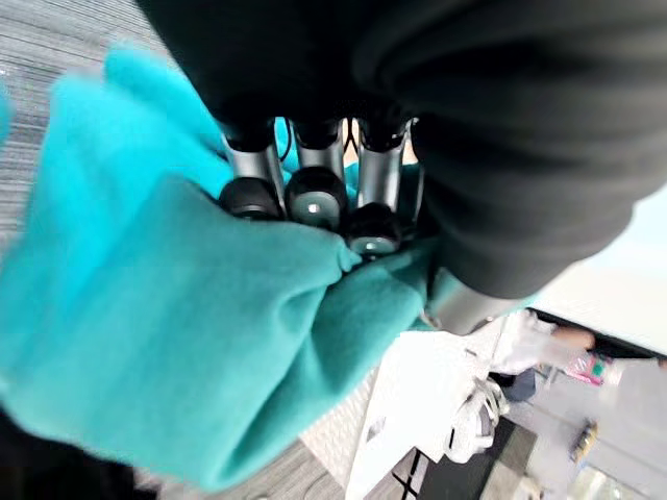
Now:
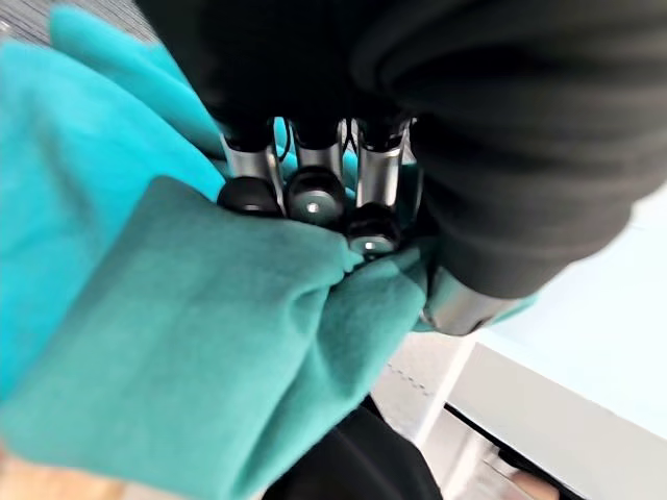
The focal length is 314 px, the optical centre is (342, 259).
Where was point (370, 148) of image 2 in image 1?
on the gripper
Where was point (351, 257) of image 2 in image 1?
moved
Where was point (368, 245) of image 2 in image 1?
moved
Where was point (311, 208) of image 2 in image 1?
moved
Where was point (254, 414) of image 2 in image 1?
moved
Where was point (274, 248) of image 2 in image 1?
moved
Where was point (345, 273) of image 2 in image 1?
moved
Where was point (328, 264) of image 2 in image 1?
moved
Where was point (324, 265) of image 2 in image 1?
moved
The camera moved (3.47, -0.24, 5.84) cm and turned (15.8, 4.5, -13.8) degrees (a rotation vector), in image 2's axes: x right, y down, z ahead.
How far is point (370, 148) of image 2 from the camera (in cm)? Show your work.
Same point in image 1: it moves with the camera, so can't triangulate
Depth by eye ~ 9.7 cm
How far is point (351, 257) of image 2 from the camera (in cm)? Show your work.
Same point in image 1: it moved, so can't triangulate
Depth by eye ~ 9.9 cm
